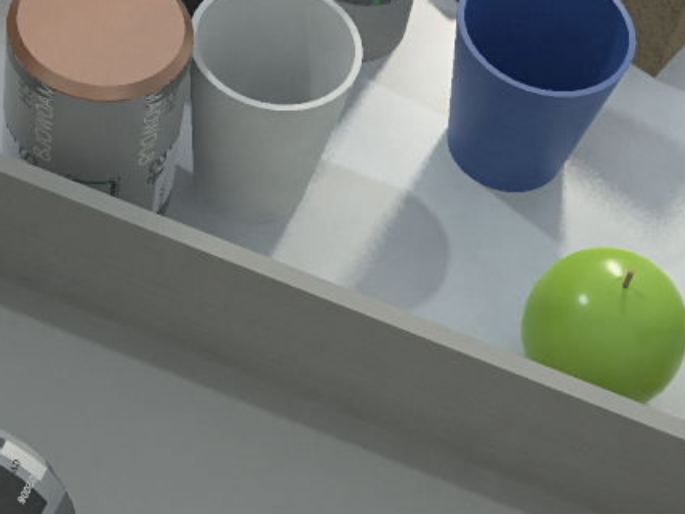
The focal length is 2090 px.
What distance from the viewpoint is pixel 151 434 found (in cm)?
85.6

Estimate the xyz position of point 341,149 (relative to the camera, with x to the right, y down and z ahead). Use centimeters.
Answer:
(0.0, -4.9, 96.3)

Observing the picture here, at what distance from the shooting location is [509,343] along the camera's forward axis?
0.914m

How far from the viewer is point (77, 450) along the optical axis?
84.6cm

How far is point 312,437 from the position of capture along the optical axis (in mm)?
867

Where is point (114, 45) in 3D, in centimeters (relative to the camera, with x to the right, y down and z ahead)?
(-9.0, -8.3, 83.2)

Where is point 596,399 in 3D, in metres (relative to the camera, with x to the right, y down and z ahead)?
(0.099, 0.056, 0.812)

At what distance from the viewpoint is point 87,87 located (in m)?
0.819

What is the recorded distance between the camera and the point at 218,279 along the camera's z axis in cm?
83.5

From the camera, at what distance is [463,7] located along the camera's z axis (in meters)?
0.912

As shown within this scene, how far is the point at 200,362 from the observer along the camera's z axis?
880 mm

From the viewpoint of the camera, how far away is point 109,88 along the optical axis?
820mm
